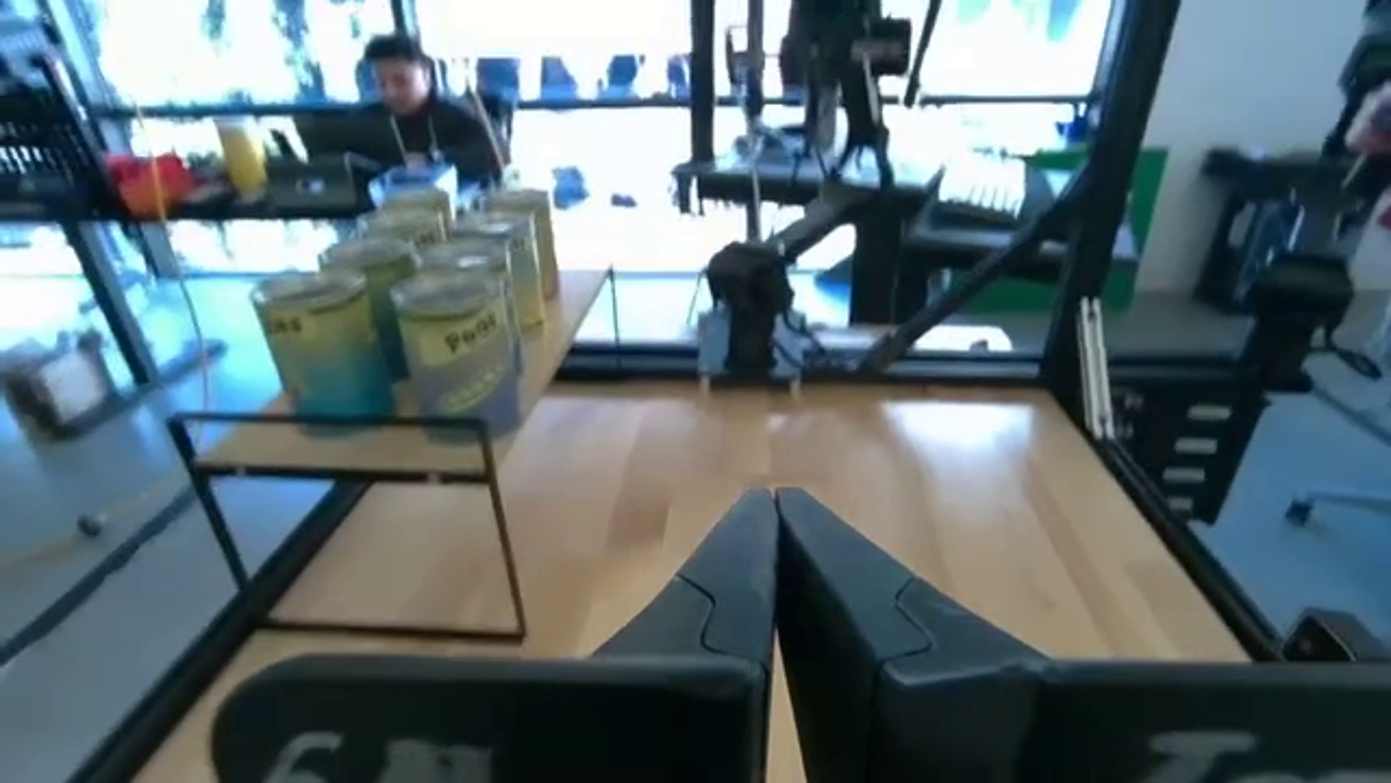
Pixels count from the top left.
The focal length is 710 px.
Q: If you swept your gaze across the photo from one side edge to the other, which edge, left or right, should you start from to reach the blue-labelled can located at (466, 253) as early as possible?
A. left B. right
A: A
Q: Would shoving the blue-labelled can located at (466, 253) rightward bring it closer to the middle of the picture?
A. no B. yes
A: B
